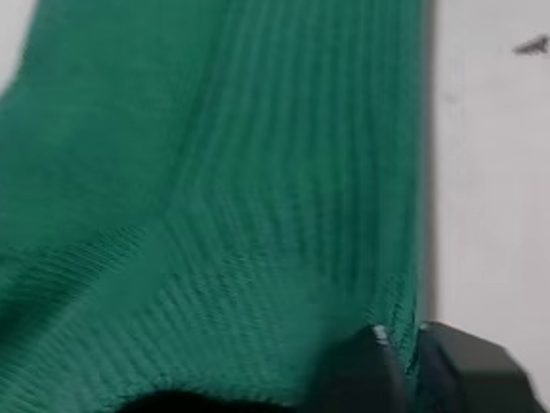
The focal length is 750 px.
The nearer to the camera, of the point at (163, 230) and the point at (237, 350), is the point at (237, 350).
The nearer to the camera, of the point at (361, 356) and the point at (241, 264), is the point at (361, 356).
The distance from the point at (220, 343) to the point at (361, 356) is 1.8 centimetres.
The real-world distance between the point at (241, 264) and the point at (237, 350) is approximately 1.8 centimetres.
Along the camera's viewing axis, the point at (184, 364) is 8.4 centimetres out.
